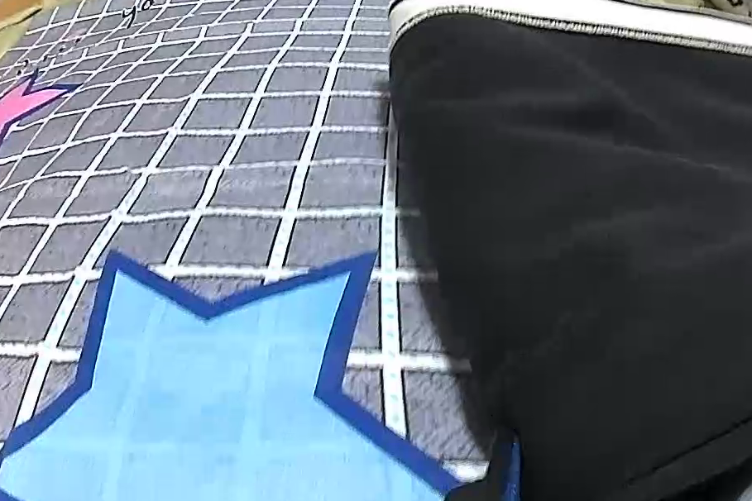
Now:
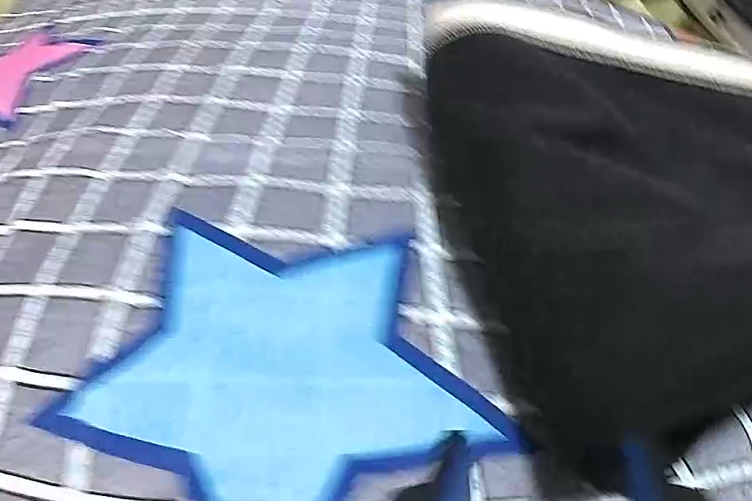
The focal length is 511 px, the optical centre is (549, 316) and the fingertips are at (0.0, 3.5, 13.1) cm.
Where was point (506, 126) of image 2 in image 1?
[483, 117]
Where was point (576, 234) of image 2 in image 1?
[560, 231]
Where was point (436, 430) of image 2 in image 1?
out of view
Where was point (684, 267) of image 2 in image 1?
[692, 257]
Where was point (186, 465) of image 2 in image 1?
out of view
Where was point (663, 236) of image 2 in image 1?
[666, 222]
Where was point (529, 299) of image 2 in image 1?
[500, 321]
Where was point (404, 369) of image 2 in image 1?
[340, 430]
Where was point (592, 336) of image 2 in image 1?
[575, 358]
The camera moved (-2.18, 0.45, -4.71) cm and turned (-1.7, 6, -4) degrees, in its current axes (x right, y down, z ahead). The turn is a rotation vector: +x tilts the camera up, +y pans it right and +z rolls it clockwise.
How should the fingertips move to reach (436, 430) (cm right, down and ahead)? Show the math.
In image 1: out of view, so can't triangulate
Depth ≈ 15.9 cm
Right of the camera ≈ -3.7 cm
Down from the camera ≈ 3.7 cm
From the fingertips = (right, down, depth) - fingertips = (-3.7, 3.7, 15.9) - (0.0, 3.5, 13.1) = (-3.7, 0.2, 2.8) cm
Would closing now pinch that exact spot? no
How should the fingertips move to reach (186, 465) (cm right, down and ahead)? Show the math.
In image 1: out of view, so can't triangulate
Depth ≈ 11.6 cm
Right of the camera ≈ -10.5 cm
Down from the camera ≈ 4.3 cm
From the fingertips = (right, down, depth) - fingertips = (-10.5, 4.3, 11.6) - (0.0, 3.5, 13.1) = (-10.5, 0.8, -1.5) cm
Would closing now pinch that exact spot? no
